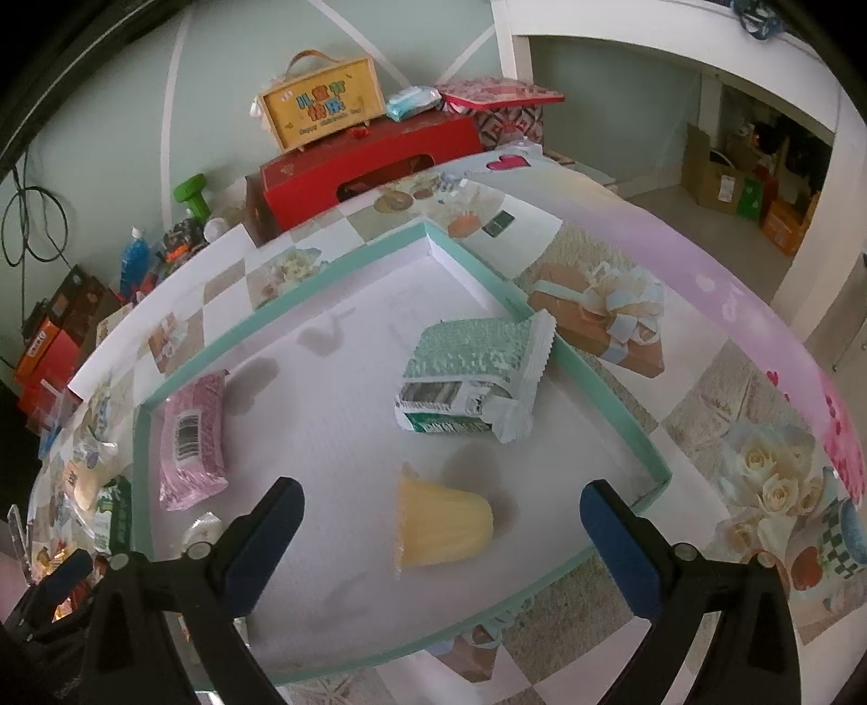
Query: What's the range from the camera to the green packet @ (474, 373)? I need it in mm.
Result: The depth is 139 millimetres.
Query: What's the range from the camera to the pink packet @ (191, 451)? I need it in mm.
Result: The depth is 152 millimetres.
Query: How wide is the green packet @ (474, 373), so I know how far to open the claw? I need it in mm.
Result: roughly 64 millimetres
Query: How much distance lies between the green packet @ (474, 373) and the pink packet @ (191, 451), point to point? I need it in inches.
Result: Roughly 6.5 inches in a straight line.
